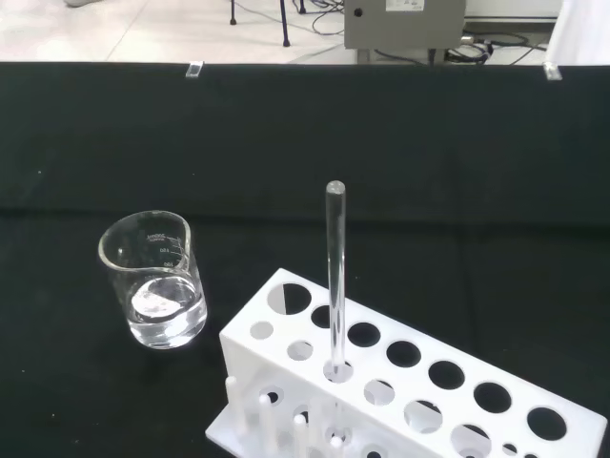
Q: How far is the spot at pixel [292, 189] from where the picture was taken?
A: 0.636m
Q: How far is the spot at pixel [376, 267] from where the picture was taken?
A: 0.544m
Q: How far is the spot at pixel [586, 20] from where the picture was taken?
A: 1.619m
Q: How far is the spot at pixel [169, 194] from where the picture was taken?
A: 0.637m
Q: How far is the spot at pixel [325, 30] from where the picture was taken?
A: 2.654m
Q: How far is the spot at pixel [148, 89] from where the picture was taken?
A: 0.813m
